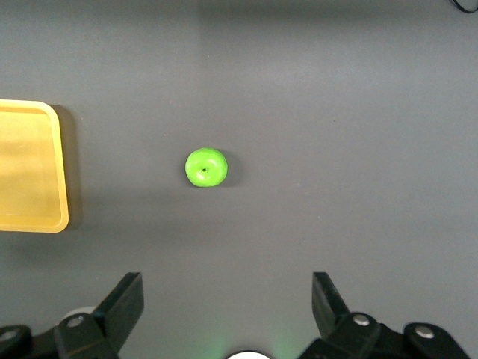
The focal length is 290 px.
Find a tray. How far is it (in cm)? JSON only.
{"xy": [29, 164], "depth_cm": 59.3}
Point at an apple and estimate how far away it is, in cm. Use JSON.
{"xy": [205, 167], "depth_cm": 52.8}
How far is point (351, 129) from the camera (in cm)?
57.8
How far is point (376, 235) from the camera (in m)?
0.636
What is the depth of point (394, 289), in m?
0.670
